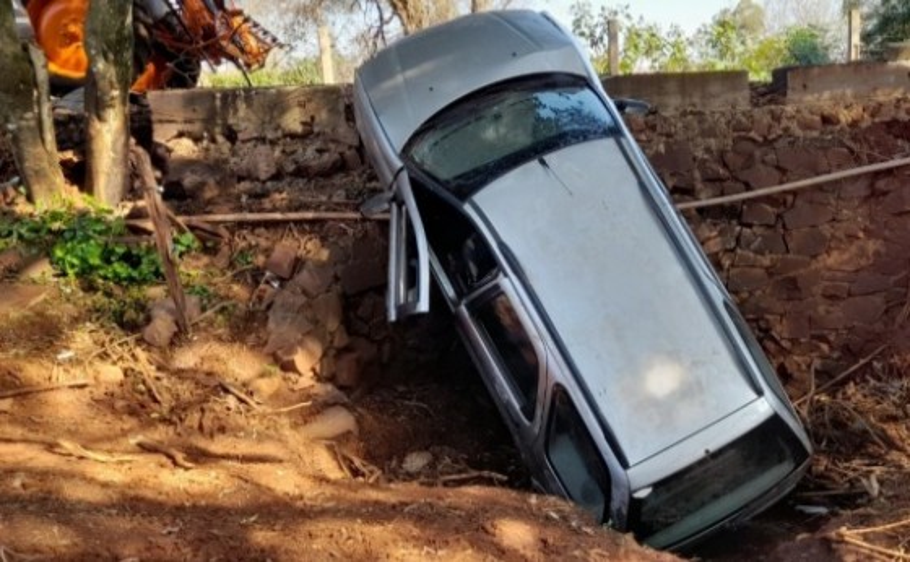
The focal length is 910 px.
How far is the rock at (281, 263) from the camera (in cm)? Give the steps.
Edge pixels: (289, 242), (276, 277)
True size ~ 27.9 cm
Apparent size = sqrt((289 - 276)**2 + (277 - 242)**2) = 37 px
Depth = focal length * true size / apparent size = 910 * 27.9 / 37 = 686.2 cm
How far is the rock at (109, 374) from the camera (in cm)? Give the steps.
Edge pixels: (94, 373), (123, 373)
True size ~ 18.5 cm
Apparent size = 123 - 94 = 29 px
Depth = focal length * true size / apparent size = 910 * 18.5 / 29 = 580.5 cm
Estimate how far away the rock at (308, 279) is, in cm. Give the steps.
Edge pixels: (299, 269), (331, 287)
True size ~ 27.4 cm
Apparent size = sqrt((331 - 299)**2 + (287 - 269)**2) = 37 px
Depth = focal length * true size / apparent size = 910 * 27.4 / 37 = 673.9 cm
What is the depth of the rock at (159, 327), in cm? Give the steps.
Edge pixels: (169, 314), (151, 345)
True size ~ 24.0 cm
Apparent size = sqrt((169 - 151)**2 + (345 - 314)**2) = 36 px
Depth = focal length * true size / apparent size = 910 * 24.0 / 36 = 606.7 cm
